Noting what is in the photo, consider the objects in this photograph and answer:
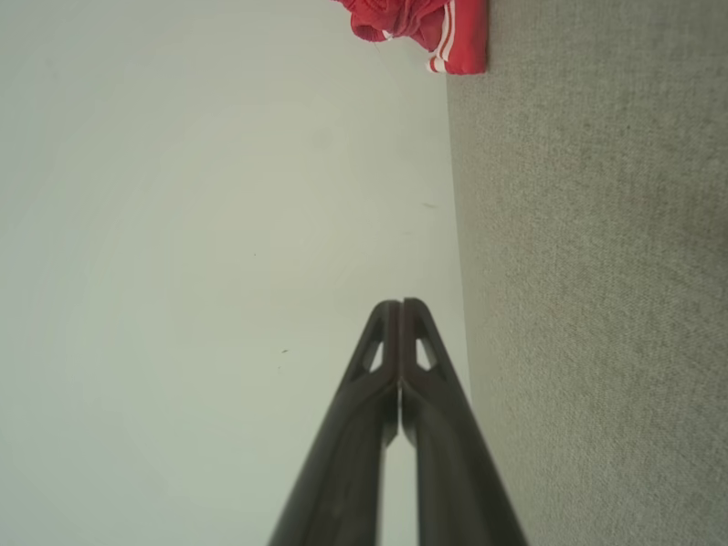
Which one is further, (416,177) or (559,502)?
(416,177)

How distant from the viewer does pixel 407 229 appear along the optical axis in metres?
0.588

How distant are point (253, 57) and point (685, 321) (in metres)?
0.480

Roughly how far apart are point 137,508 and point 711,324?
0.932m

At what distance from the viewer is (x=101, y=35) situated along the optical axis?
1.526ft

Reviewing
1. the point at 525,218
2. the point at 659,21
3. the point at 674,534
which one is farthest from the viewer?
the point at 525,218

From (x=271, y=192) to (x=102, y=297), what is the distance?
26.3 cm

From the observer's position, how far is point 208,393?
27.25 inches

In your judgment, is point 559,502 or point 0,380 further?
point 0,380

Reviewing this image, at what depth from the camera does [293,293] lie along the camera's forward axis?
2.034ft

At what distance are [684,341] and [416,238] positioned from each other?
1.553ft

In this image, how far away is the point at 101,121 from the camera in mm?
506

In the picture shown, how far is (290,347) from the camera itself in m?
0.662

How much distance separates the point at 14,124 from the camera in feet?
1.667

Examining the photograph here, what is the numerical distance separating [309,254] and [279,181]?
102 mm

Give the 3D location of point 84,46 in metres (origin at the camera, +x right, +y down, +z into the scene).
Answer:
(-0.282, -0.230, 0.470)

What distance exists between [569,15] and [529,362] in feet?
0.622

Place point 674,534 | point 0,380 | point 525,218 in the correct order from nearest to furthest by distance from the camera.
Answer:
1. point 674,534
2. point 525,218
3. point 0,380

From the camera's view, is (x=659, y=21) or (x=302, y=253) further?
(x=302, y=253)

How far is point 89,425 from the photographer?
28.06 inches

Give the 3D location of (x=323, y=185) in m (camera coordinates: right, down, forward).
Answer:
(-0.049, -0.106, 0.552)

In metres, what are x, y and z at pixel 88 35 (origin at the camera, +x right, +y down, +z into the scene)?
(-0.276, -0.239, 0.465)

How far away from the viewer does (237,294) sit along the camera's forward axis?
61.4 cm
